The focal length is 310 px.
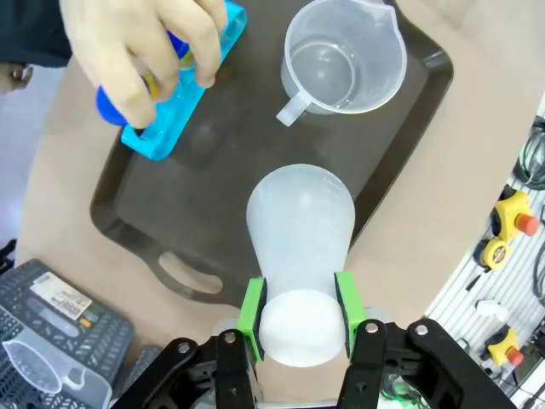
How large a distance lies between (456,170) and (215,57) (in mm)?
333

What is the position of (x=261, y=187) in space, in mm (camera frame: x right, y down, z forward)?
(-9, -16, 225)

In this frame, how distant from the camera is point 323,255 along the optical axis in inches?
6.38

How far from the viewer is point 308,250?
163 millimetres

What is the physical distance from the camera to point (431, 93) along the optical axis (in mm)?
309

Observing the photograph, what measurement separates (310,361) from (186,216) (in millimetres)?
262

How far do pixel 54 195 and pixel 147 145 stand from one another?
0.194 metres

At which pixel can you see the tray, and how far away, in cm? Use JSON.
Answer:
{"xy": [214, 188], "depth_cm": 34.5}

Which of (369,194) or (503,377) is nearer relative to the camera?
(369,194)

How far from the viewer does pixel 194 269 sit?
37.3 centimetres

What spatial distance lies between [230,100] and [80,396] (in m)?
0.595

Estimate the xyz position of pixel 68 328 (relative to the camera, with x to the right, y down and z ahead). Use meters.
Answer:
(-0.254, 0.147, 0.302)

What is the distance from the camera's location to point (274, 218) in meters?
0.194

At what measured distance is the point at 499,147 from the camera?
1.139ft

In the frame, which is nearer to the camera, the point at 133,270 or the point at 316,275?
the point at 316,275

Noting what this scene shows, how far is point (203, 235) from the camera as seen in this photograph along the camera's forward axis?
361mm

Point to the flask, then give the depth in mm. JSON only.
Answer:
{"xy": [300, 239], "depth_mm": 171}

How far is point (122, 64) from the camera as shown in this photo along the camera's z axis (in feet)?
0.437

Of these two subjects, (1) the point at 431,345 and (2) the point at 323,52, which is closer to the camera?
(1) the point at 431,345
